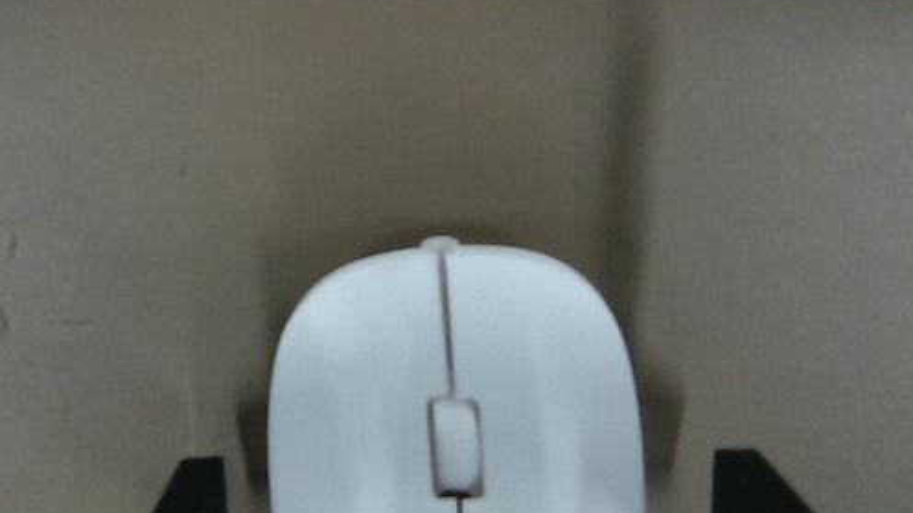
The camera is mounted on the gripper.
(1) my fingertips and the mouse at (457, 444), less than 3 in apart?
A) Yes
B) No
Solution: A
